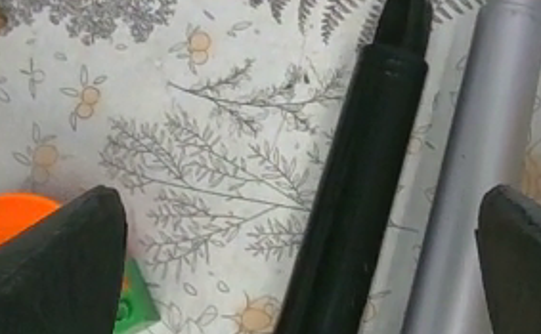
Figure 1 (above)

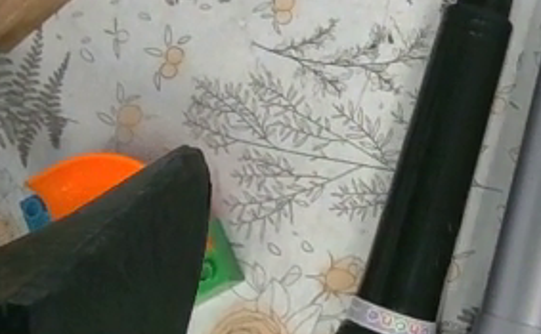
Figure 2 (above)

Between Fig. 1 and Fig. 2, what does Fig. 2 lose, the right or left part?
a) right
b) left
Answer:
a
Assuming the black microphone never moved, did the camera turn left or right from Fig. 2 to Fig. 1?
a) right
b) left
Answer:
a
